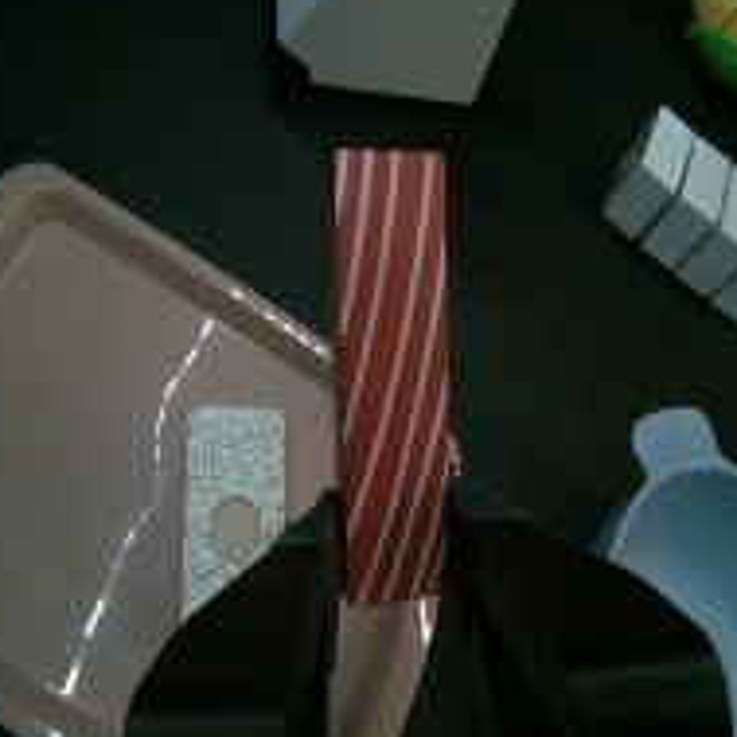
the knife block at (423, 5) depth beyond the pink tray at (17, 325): 5.1cm
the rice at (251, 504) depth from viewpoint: 23.5cm
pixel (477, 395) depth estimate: 28.5cm
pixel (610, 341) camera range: 31.7cm
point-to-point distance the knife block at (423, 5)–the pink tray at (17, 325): 20.6cm
